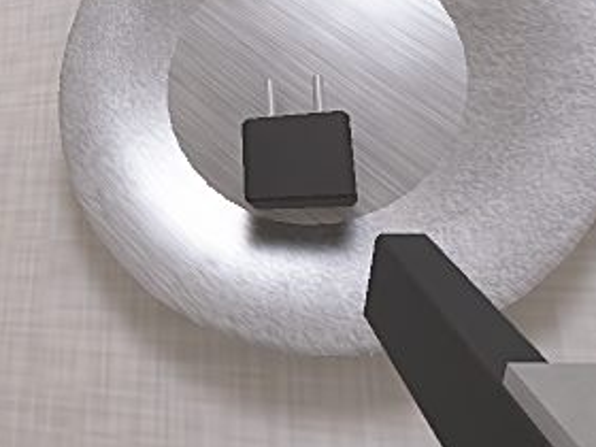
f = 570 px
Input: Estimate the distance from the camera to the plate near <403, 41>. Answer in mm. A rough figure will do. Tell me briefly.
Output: 243 mm or so.
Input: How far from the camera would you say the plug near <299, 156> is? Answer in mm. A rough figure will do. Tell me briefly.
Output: About 218 mm.
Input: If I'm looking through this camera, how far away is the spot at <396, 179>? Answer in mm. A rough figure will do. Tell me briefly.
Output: It's about 238 mm away.
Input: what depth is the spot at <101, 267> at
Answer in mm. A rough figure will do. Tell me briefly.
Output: Around 250 mm.
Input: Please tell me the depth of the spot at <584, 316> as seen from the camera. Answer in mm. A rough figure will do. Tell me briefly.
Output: Maybe 233 mm.
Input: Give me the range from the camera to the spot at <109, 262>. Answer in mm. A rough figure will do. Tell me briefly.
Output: Approximately 250 mm.
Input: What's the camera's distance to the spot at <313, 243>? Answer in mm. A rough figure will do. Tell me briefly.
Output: 236 mm, roughly.
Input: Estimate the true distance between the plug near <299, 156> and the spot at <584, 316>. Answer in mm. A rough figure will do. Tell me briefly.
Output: It comes to 107 mm.
